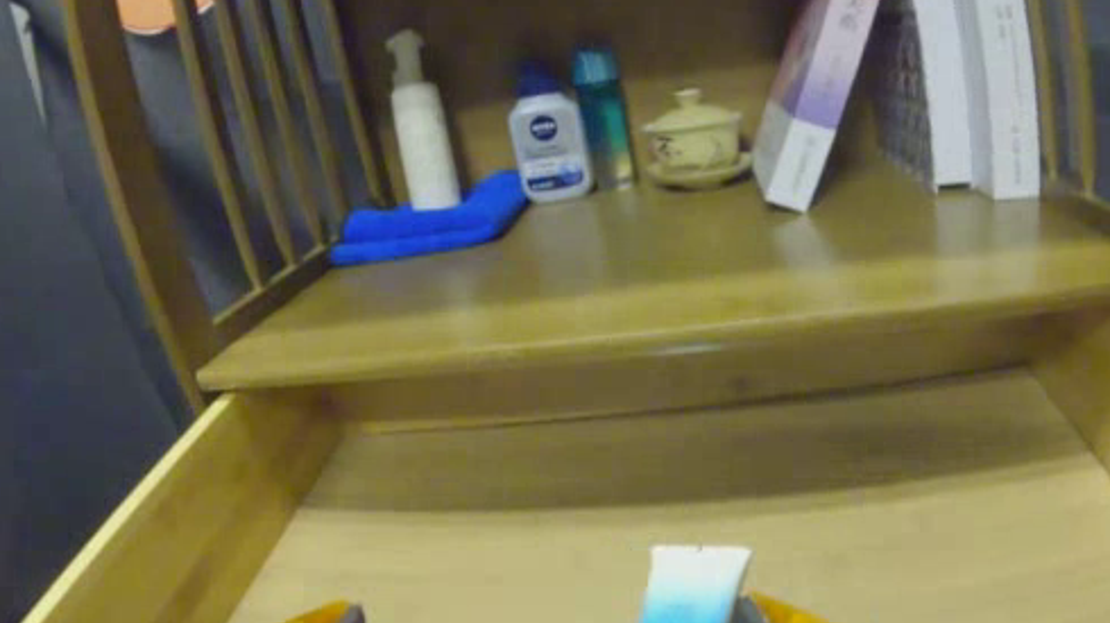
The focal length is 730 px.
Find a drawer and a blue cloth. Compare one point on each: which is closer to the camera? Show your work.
Drawer: pixel (1047, 515), depth ≈ 29.7 cm
Blue cloth: pixel (393, 232), depth ≈ 54.9 cm
Compare the depths: 29.7 < 54.9
Answer: drawer
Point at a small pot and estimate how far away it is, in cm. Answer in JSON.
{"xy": [694, 137], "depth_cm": 54.4}
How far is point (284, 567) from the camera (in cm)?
37.5
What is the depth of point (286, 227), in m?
0.506
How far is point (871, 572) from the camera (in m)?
0.301
